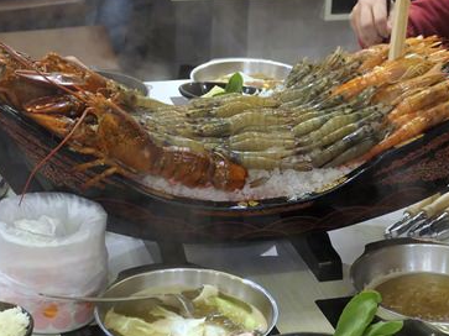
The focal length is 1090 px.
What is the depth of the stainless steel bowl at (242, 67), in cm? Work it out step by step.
Edges: (193, 68), (289, 73)
Actual span ≈ 21.2 cm
Span in pixels = √((289 − 193)² + (73 − 68)²) = 96 px
Depth = focal length × actual span / span in pixels = 1090 × 21.2 / 96 = 240.7 cm
